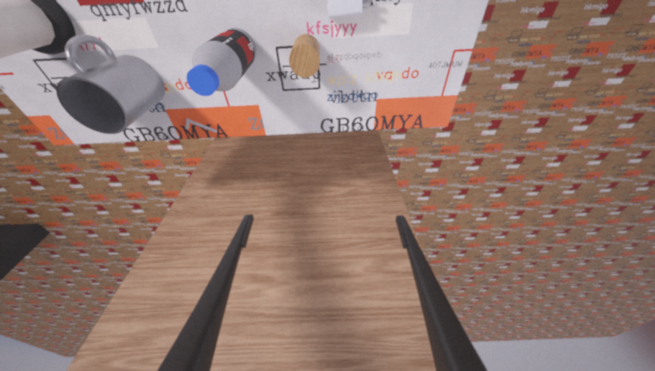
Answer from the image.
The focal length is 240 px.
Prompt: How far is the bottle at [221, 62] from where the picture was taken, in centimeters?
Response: 27.5 cm

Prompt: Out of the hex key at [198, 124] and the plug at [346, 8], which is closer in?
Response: The plug

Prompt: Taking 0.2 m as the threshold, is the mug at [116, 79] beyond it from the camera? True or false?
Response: True

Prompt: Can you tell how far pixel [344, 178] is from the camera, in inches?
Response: 36.6 in

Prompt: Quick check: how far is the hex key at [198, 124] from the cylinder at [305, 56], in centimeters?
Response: 26.4 cm

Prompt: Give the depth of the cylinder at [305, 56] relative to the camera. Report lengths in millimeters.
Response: 322 mm

